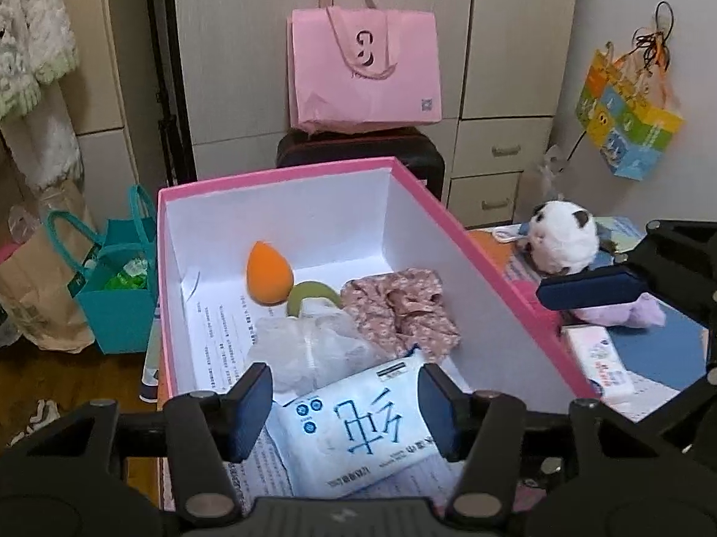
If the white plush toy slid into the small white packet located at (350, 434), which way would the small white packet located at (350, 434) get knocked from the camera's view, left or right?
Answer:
left
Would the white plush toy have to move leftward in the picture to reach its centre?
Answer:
yes
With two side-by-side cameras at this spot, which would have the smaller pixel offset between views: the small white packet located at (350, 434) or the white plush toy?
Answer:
the white plush toy
